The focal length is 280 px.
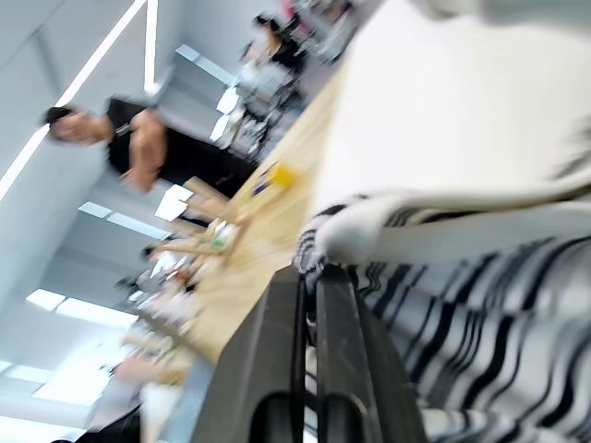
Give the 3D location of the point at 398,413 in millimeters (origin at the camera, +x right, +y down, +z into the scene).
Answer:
(17, 31, 50)

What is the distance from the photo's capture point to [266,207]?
25.08 inches

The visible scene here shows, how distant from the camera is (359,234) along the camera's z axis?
84mm

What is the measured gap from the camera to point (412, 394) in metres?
0.06

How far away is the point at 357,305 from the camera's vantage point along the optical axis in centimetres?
6.9

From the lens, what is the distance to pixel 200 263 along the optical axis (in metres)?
0.92

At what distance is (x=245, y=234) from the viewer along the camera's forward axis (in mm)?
678

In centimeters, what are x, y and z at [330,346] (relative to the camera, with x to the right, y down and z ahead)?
(0.6, 2.3, 5.9)

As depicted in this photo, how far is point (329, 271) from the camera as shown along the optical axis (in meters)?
0.08

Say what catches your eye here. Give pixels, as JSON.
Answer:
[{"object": "striped cloth", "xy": [481, 278]}]

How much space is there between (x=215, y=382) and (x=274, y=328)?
1.6cm

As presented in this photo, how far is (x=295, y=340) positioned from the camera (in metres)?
0.06
